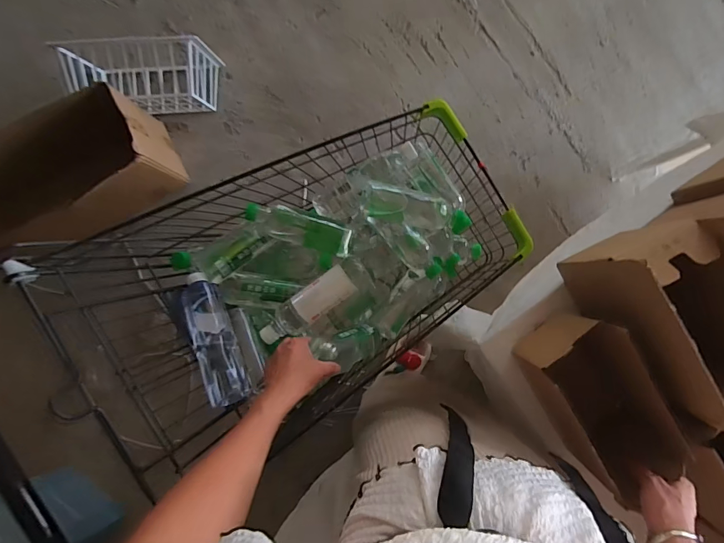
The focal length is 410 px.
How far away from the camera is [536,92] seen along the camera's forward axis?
142.5 cm

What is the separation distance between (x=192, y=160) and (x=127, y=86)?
29.3cm

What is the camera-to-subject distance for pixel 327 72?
148.9 cm

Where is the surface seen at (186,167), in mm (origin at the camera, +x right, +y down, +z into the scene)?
(-575, -348, 1445)

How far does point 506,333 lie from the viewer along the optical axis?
2.171 feet

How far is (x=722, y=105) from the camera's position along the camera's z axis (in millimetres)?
1388

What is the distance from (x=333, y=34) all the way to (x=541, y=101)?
30.97 inches

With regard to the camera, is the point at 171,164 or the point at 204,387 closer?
the point at 204,387

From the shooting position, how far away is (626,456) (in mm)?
534

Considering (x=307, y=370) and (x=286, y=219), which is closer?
(x=307, y=370)

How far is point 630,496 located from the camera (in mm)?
521

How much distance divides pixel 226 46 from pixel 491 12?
0.954 meters

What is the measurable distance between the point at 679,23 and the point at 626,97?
0.382m

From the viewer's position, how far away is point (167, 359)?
682mm

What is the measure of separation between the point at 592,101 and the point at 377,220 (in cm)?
113.8

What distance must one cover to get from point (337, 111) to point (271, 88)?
0.243 m

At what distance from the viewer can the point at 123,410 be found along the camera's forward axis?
1.927 ft

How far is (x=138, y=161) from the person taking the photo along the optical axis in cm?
118.8

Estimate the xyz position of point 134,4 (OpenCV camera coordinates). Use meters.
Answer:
(-0.768, -0.913, 1.502)

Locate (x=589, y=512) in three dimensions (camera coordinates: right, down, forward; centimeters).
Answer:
(21.3, 22.5, 36.0)

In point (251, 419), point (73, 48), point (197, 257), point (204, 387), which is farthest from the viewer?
point (73, 48)

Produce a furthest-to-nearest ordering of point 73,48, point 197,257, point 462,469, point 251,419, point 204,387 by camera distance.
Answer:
point 73,48
point 197,257
point 204,387
point 251,419
point 462,469

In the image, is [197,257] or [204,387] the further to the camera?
[197,257]
